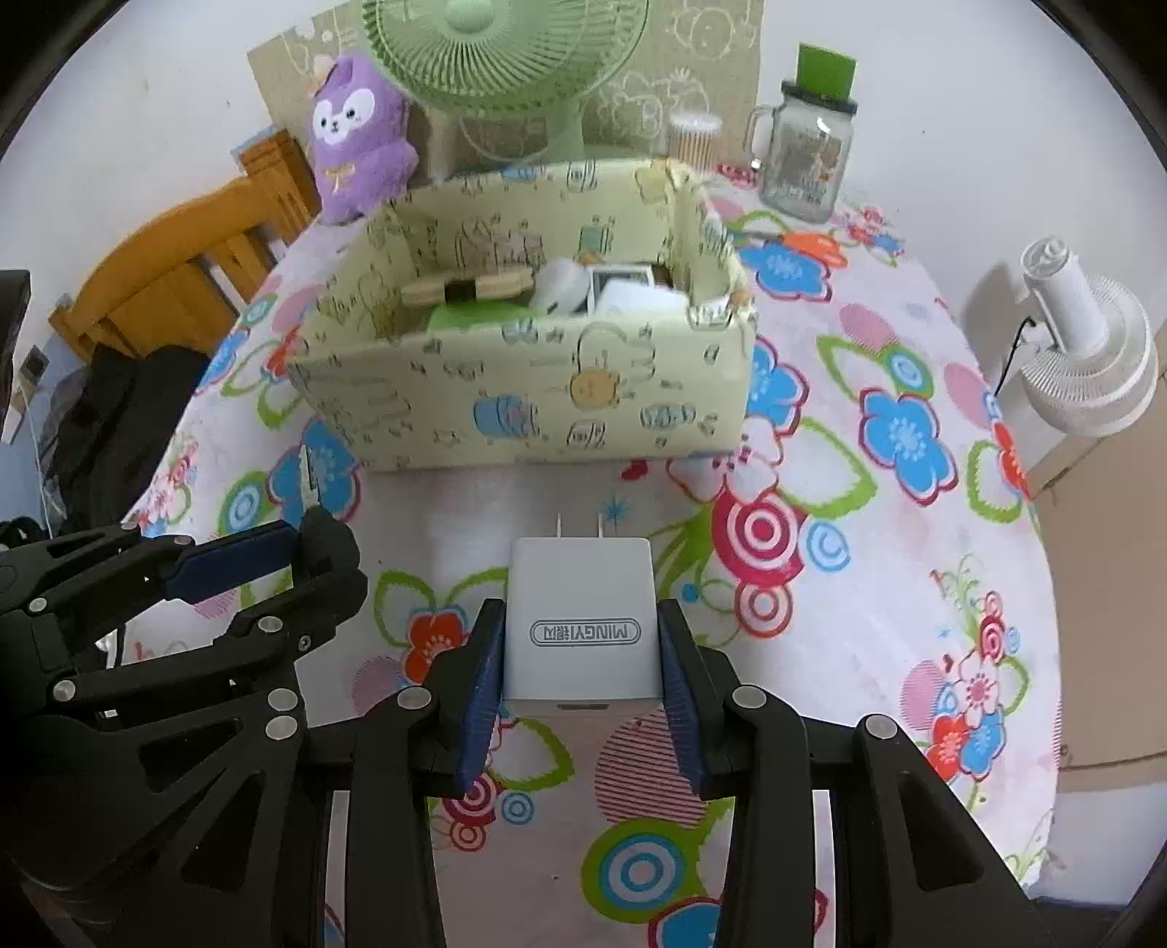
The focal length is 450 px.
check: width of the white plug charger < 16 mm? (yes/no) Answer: No
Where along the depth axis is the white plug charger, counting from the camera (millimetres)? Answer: 106
